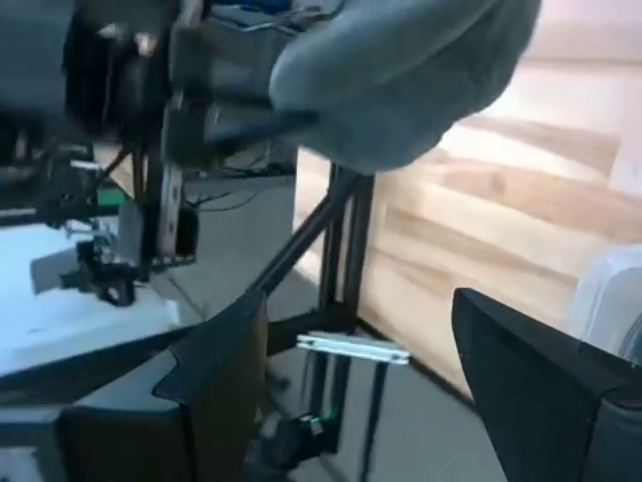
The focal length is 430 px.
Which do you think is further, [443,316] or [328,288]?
[328,288]

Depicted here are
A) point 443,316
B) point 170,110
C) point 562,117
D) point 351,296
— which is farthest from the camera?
point 351,296

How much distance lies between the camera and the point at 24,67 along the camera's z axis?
0.183 m

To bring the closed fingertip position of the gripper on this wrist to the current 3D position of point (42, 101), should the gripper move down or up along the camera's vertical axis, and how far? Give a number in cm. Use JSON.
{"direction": "up", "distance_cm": 7.9}

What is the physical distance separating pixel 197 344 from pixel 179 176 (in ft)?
0.595

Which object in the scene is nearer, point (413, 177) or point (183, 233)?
point (183, 233)

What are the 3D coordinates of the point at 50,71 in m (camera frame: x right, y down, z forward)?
(-0.115, -0.072, 0.184)

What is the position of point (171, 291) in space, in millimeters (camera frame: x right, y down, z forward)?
(-1439, 484, 4214)

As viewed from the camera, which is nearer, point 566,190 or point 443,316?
point 566,190

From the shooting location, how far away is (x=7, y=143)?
22.7cm

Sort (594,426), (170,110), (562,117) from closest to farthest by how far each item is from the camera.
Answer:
(594,426)
(170,110)
(562,117)

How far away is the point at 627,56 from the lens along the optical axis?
0.336 meters

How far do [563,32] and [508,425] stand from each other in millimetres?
401

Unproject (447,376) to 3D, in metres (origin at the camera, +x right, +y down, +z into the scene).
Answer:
(0.159, 0.171, 0.544)

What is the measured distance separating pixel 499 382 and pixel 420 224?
46.7 centimetres

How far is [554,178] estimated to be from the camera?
399mm

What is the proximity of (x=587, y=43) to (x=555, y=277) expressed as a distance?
20.9 cm

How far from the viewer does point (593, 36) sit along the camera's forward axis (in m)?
0.353

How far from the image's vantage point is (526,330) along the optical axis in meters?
0.082

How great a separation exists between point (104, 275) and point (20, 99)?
151.6 cm

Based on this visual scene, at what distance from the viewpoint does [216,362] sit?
6.9cm

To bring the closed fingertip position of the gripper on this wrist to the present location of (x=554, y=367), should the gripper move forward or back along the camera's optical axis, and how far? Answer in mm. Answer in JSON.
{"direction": "back", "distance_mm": 41}

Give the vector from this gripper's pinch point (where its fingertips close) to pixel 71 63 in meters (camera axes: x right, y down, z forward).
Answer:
(-0.122, -0.096, 0.081)

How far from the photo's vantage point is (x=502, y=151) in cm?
43.7

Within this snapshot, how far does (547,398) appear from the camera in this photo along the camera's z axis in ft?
0.230

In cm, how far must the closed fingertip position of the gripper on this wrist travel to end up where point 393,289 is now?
50.1

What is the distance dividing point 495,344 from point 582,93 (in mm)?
370
